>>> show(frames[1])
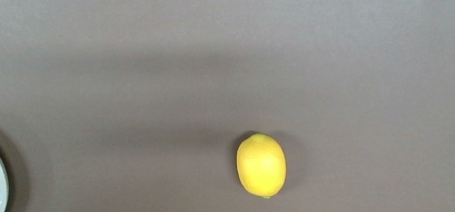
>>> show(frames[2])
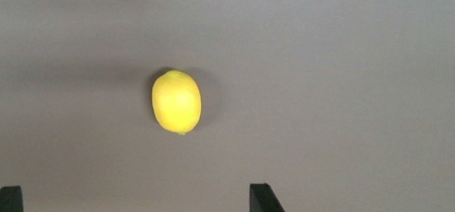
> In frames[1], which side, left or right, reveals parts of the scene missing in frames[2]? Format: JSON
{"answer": "left"}
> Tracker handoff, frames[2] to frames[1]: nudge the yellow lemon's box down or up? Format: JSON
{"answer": "down"}
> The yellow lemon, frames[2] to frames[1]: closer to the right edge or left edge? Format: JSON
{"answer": "right edge"}
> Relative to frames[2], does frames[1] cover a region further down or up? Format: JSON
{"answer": "up"}
